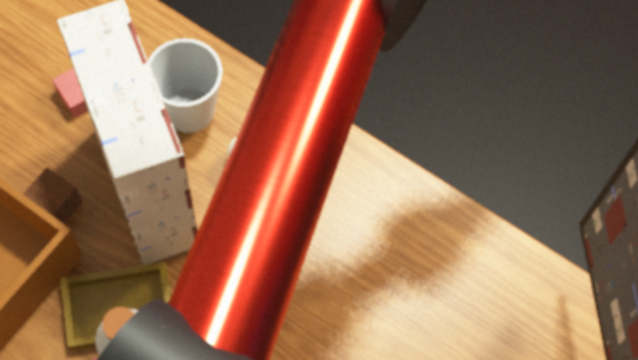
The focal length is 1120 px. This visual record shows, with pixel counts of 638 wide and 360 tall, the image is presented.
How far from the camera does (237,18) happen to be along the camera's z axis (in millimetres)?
2247

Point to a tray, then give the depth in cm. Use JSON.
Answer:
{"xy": [108, 294], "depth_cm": 112.0}

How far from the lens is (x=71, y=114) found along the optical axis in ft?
3.94

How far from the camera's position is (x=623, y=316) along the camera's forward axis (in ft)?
3.13

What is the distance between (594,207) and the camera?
3.331 ft

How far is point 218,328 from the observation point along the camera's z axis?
609mm

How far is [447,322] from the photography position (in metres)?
1.12

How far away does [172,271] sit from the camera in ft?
3.72
